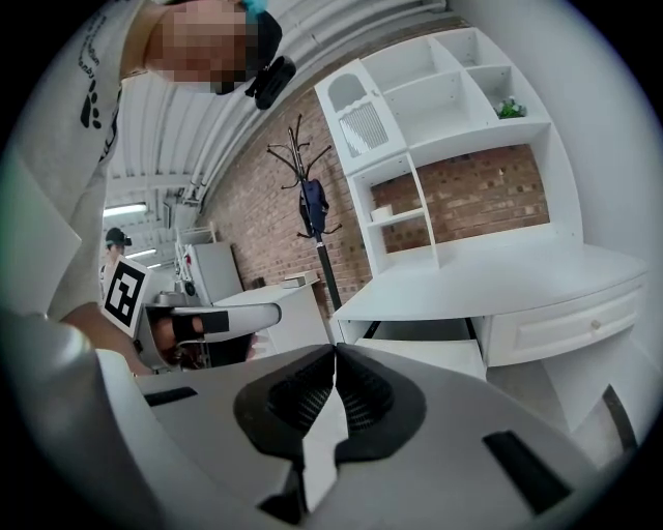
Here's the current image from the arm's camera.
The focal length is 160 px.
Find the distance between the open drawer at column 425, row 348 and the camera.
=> About 35.0 cm.
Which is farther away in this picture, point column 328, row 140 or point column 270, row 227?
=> Point column 270, row 227.
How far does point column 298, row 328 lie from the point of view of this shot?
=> About 108.5 cm.
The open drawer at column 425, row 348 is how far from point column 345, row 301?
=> About 91.1 cm.
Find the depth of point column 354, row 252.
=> About 111.2 cm.
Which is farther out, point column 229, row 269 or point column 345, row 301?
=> Point column 229, row 269.
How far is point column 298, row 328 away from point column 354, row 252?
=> About 68.7 cm.
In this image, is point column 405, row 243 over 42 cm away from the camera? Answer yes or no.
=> Yes.
